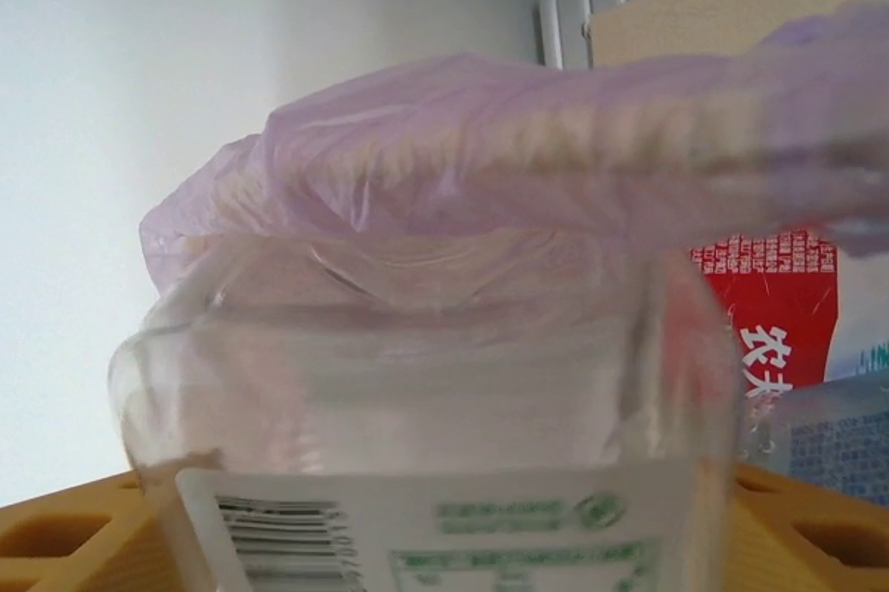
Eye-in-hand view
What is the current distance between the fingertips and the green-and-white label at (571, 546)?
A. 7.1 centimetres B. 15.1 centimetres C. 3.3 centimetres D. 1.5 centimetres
C
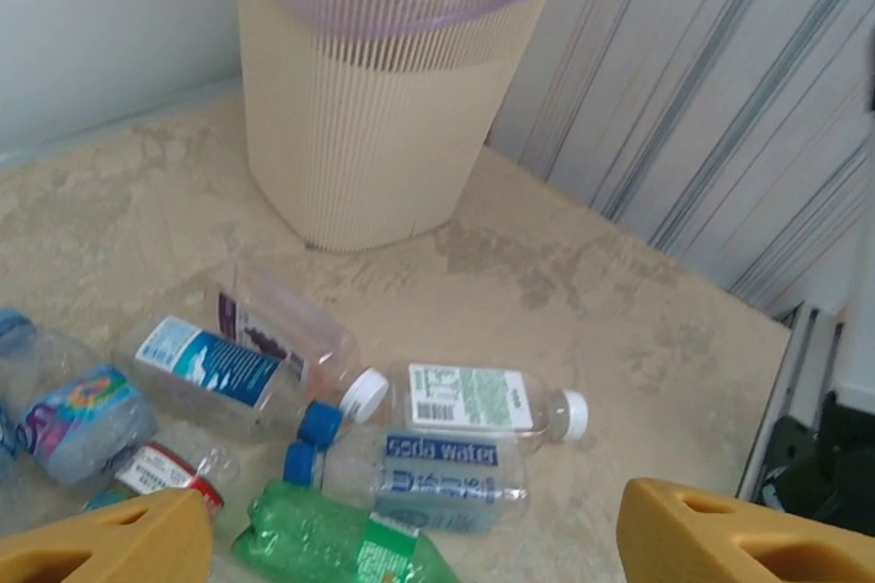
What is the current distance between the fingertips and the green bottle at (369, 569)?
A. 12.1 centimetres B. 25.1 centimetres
B
